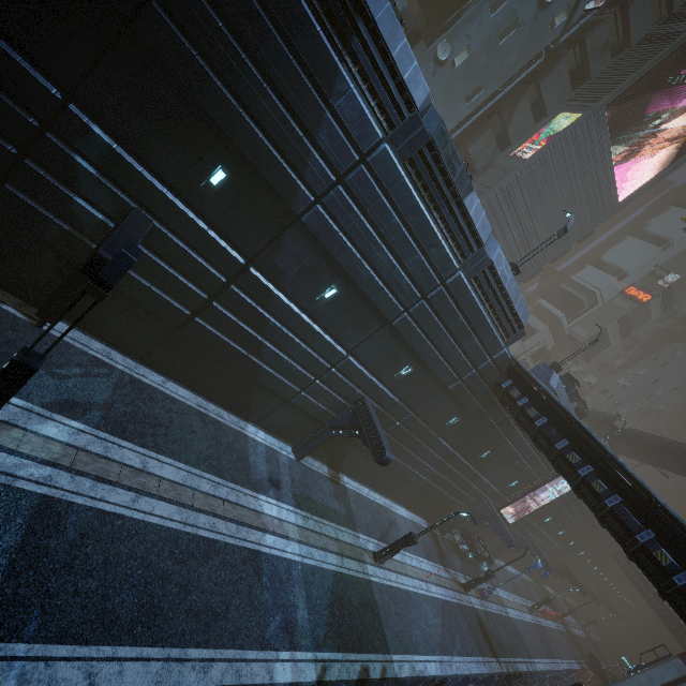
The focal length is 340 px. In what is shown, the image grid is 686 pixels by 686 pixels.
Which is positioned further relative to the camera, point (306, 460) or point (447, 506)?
point (447, 506)

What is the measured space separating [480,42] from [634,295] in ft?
133

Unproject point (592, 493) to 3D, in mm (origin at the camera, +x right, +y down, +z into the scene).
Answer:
(10268, 6205, 14133)

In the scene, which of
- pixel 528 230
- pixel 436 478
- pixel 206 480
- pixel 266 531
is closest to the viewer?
pixel 206 480

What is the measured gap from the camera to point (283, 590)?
12.0 metres

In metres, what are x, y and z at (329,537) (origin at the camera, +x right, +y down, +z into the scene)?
(-0.63, 9.14, 16.11)

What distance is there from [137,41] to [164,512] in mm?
12576

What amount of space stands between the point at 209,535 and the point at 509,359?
16.0 m

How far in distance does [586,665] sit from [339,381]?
52.6 metres

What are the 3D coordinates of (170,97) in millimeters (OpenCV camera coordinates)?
(-4538, -6488, 9047)

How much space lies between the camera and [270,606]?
1122 cm

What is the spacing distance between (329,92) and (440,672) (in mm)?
24267

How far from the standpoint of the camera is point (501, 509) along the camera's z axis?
28859mm

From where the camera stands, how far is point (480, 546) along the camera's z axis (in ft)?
99.0

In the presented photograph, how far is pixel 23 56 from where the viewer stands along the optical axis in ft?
26.5

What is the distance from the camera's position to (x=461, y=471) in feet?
79.5

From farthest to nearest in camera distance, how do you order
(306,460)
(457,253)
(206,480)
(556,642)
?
(556,642), (306,460), (457,253), (206,480)

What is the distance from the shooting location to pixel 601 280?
150ft

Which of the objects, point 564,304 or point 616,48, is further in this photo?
point 564,304

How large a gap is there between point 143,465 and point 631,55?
122ft

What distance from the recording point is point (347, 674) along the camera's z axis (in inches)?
472

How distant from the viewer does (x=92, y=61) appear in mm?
8336

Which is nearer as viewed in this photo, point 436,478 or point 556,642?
point 436,478
